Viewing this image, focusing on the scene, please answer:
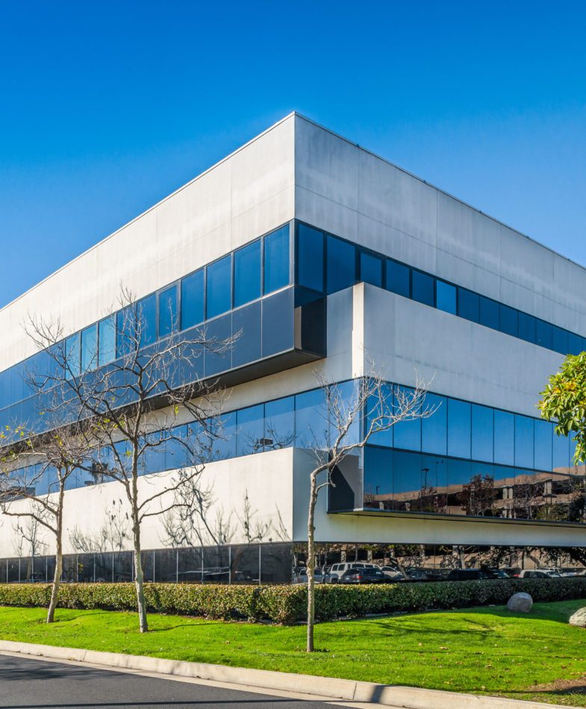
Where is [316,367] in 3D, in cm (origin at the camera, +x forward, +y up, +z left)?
(2339, -37, -68)

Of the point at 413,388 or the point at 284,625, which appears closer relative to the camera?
the point at 284,625

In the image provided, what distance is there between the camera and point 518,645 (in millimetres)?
16891

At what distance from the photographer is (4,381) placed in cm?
3922

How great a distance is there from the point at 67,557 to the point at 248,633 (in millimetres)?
15548

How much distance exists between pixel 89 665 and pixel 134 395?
521 inches

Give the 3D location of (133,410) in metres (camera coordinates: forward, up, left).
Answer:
(29.06, -1.96, 5.63)

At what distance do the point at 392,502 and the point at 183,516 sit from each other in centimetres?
714

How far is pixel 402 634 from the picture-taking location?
18.1m

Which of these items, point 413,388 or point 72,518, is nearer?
point 413,388

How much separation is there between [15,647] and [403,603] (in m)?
9.85

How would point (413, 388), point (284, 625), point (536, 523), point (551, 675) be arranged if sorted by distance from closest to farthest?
point (551, 675)
point (284, 625)
point (413, 388)
point (536, 523)

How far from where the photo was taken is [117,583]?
87.0 feet

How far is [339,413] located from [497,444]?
829 centimetres

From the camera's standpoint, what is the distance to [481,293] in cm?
2886

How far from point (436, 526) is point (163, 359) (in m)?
9.52

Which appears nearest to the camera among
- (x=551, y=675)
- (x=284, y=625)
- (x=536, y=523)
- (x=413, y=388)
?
(x=551, y=675)

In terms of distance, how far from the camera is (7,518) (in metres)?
37.2

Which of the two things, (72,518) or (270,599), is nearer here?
(270,599)

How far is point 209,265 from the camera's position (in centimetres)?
2636

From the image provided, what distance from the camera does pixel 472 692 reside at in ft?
39.0

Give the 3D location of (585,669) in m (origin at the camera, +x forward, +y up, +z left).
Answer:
(14.06, -5.37, -4.99)

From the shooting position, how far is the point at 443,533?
24.9 m
